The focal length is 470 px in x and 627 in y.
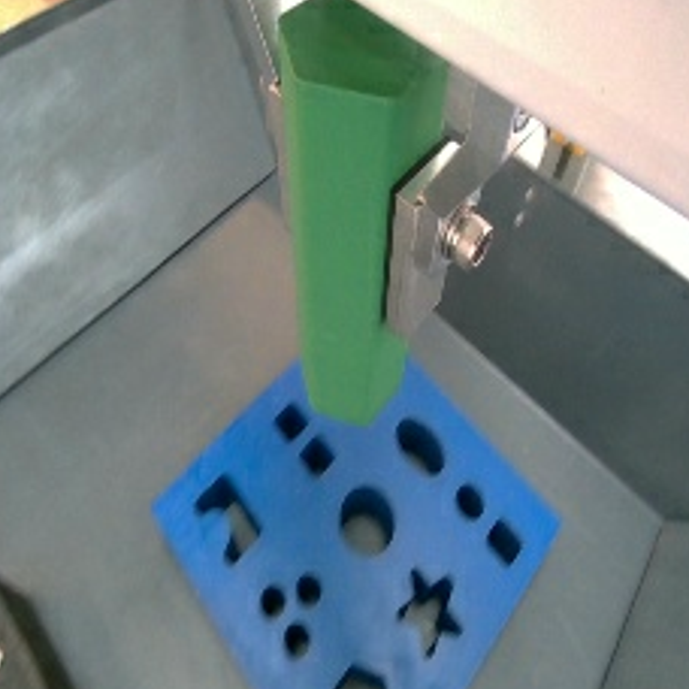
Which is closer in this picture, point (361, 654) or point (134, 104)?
point (361, 654)

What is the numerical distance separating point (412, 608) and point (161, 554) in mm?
209

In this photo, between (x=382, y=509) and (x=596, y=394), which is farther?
(x=596, y=394)

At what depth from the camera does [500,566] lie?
348 mm

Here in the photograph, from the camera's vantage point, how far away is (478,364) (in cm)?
48.4

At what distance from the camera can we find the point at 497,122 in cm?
9.4

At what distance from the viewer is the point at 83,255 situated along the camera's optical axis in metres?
0.482

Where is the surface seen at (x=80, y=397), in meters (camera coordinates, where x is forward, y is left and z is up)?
(0.452, 0.258, -0.039)

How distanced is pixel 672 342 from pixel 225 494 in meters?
0.365

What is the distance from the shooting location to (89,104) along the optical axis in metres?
0.480

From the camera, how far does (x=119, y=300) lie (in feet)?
1.649

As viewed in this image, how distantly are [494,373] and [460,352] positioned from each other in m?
0.036

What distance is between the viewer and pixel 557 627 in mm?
377

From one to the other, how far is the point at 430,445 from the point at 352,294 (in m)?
0.297

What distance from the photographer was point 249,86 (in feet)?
1.873

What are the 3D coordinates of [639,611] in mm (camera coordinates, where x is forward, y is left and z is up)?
(376, -235, -160)

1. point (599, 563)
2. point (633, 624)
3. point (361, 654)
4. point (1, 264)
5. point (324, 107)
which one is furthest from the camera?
point (1, 264)

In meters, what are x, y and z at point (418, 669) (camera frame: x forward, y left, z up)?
(0.317, -0.050, -0.165)

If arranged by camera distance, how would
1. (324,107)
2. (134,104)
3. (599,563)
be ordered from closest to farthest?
(324,107) → (599,563) → (134,104)

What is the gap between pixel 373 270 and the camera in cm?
12.2

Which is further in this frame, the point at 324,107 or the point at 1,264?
the point at 1,264

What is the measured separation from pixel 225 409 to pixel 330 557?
0.165 m

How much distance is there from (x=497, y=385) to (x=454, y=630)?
0.646 feet
